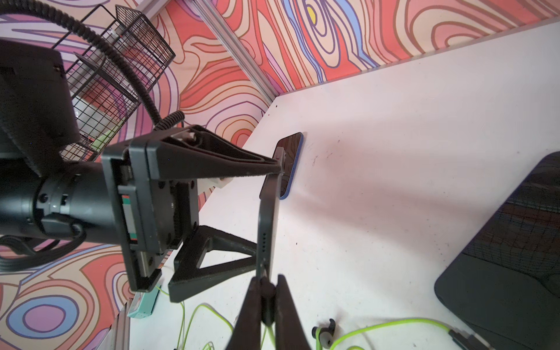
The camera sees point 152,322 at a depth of 41.0 cm.
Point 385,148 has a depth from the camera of 27.1 cm.
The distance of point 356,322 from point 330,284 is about 4.1 cm.
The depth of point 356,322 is 18.9 cm.
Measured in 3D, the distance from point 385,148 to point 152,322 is 53.5 cm.
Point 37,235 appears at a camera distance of 13.5 cm.
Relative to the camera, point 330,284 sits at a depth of 22.3 cm.
